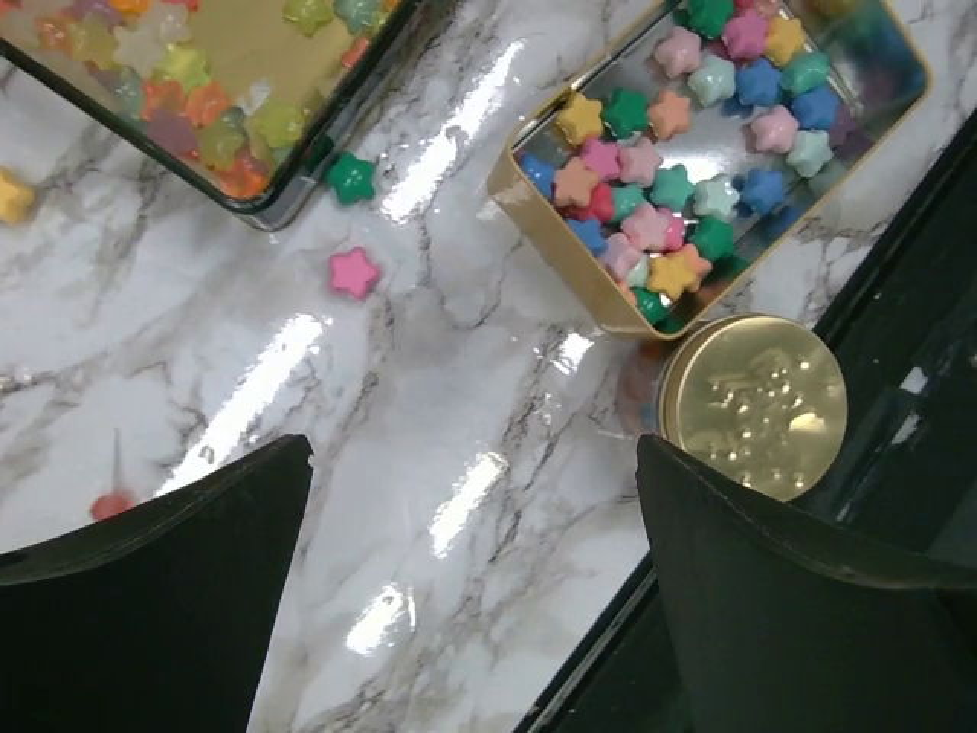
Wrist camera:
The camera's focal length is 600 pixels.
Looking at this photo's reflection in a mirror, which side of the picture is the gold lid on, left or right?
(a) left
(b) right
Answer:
a
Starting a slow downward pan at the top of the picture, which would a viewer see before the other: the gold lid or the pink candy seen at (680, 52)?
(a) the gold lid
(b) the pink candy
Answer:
b
